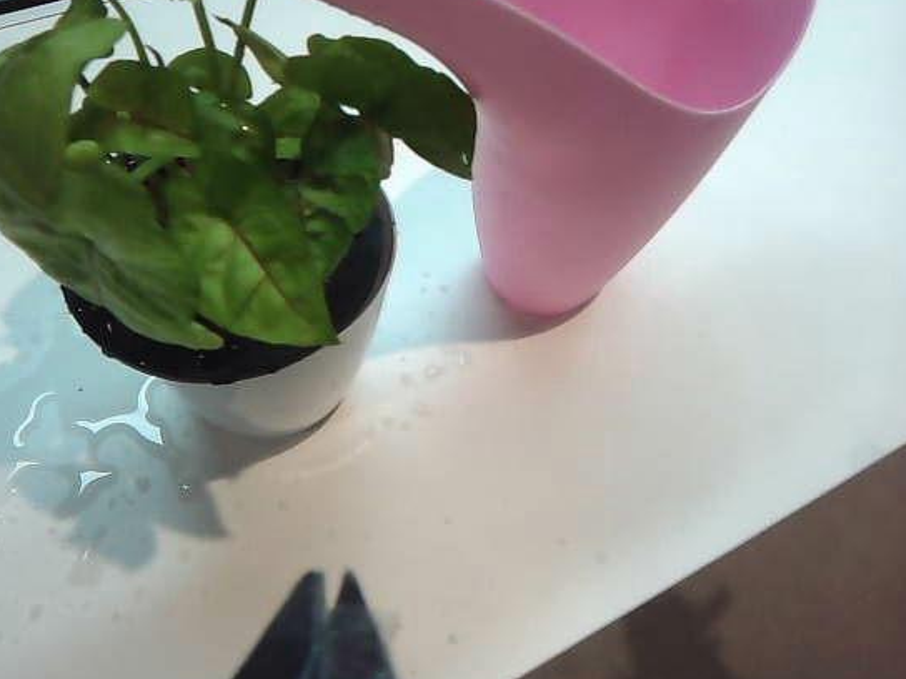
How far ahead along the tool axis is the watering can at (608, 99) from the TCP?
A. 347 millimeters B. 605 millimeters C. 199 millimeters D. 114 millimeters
C.

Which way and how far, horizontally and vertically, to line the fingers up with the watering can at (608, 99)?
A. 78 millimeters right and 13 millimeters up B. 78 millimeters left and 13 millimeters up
A.

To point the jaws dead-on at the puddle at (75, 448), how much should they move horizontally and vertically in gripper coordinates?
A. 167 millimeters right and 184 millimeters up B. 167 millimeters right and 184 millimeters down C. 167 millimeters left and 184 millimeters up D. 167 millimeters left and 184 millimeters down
D.

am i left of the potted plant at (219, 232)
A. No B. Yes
A.

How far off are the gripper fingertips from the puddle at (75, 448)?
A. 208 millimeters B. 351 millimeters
B.

